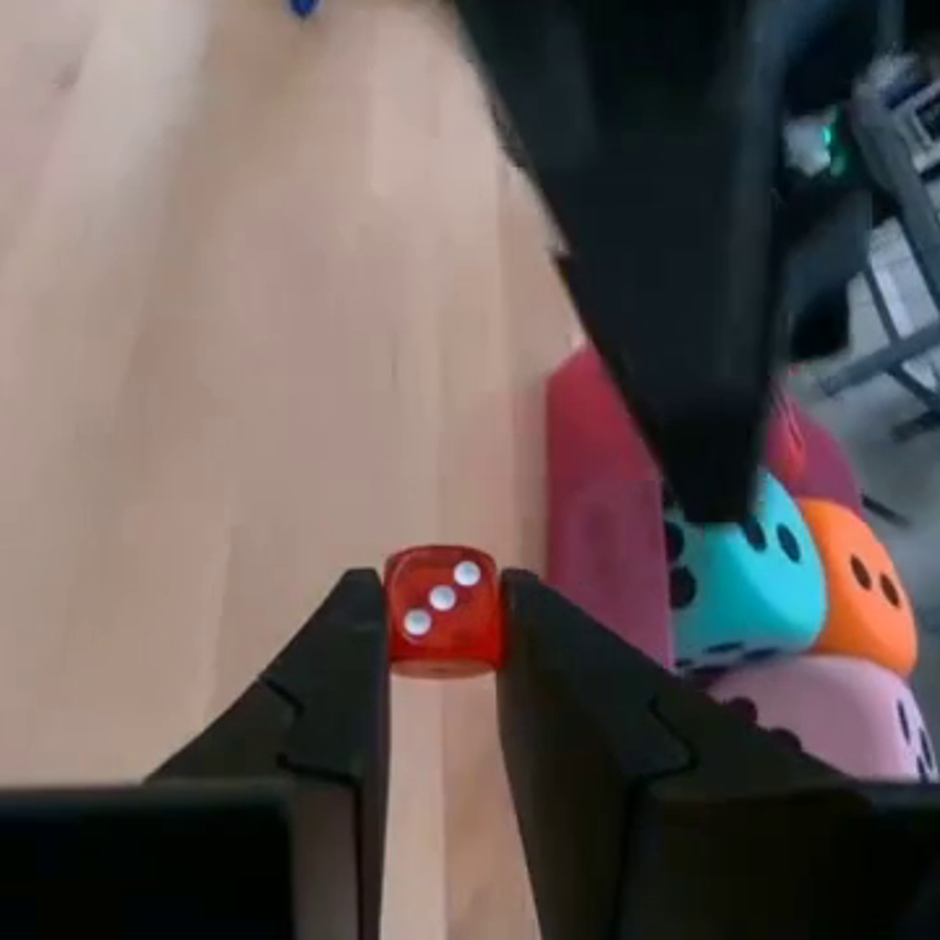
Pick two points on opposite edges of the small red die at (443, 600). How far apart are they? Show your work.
Actual size: about 1.5 cm
Edge pixels: (438, 547), (451, 675)
Size in pixels = sqrt((451 - 438)^2 + (675 - 547)^2) = 129 px
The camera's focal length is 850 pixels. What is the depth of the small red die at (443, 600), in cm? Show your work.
Depth = focal length * actual size / size in pixels = 850 * 1.5 / 129 = 9.9 cm
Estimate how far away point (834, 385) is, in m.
3.18
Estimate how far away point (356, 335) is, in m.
0.37
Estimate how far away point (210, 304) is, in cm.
32.4
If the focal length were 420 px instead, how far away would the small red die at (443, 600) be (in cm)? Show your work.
Depth = focal length * actual size / size in pixels = 420 * 1.5 / 129 = 4.9 cm
